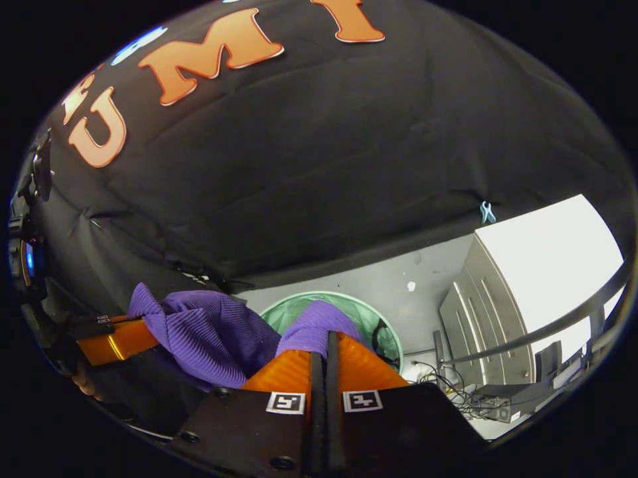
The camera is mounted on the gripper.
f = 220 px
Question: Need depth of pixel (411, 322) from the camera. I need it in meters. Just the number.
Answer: 0.828

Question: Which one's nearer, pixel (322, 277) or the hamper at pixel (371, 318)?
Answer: hamper at pixel (371, 318)

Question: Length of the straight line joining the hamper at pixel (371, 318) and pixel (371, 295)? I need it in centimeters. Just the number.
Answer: 55.1

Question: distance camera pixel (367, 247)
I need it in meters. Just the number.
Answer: 1.062

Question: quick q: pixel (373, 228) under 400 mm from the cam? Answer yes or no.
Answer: no

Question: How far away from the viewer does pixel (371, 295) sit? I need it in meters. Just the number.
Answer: 1.007

